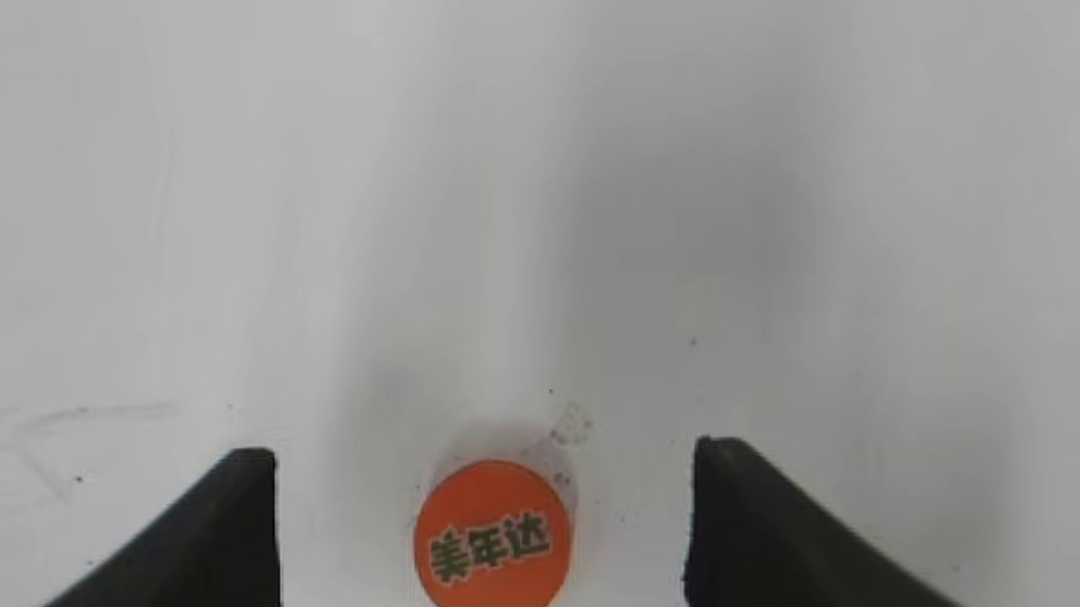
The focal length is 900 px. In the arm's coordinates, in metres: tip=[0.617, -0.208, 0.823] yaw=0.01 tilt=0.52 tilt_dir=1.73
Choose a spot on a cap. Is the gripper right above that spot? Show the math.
Cap: at (487, 545)
Going straight down, the gripper lands at: (499, 491)
Offset right in the image ≈ -0.002 m
Offset up in the image ≈ -0.009 m
Image right, in the arm's axes = (cos(yaw), sin(yaw)) = (cos(0.01), sin(0.01)) = (1.000, 0.010)
Image up, in the arm's axes = (-sin(yaw), cos(yaw)) = (-0.010, 1.000)
Move = offset right × image right + offset up × image up = -0.002 × (1.000, 0.010) + (-0.009) × (-0.010, 1.000) = (-0.002, -0.009) m
Target = tip + move = (0.617, -0.208) + (-0.002, -0.009) = (0.615, -0.217) m
Length of the move = √((-0.002)² + (-0.009)²) = 0.009 m
Lined up (within 0.02 m)? 0.009 < 0.02, so yes
